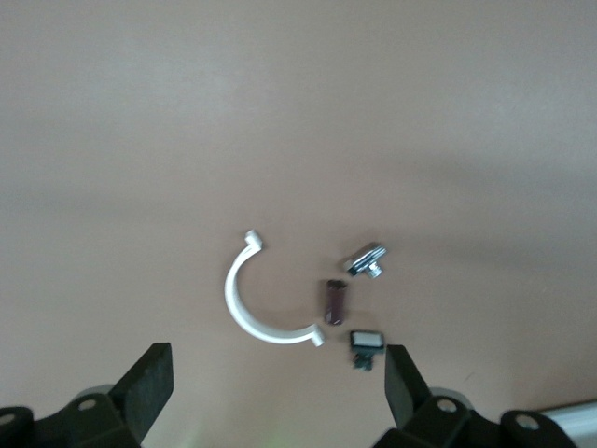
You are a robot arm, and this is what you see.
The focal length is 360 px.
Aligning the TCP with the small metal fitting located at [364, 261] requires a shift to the right.
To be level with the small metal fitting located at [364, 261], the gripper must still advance 34 centimeters.
